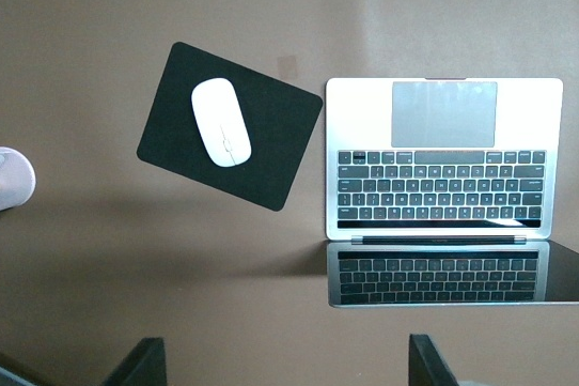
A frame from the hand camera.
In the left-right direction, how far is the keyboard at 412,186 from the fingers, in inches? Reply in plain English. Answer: Lining my fingers up with the keyboard at 412,186 takes a sideways move of 5.4 in right.
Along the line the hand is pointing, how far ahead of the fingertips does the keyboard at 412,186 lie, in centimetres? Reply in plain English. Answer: Depth-wise, along the approach, the keyboard at 412,186 lies in front of the fingers by 38.5 cm.
